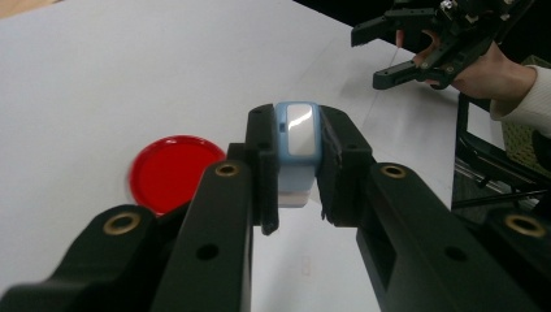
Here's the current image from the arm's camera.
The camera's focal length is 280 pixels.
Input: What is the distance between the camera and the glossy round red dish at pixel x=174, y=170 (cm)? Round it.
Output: 22 cm or so.
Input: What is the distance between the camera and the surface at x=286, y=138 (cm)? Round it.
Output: 10 cm or so.
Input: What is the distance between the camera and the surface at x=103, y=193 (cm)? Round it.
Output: 21 cm or so.
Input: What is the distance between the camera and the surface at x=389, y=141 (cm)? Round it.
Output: 31 cm or so.
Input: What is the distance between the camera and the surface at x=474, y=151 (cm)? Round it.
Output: 77 cm or so.
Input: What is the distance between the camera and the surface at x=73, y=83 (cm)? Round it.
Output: 26 cm or so.
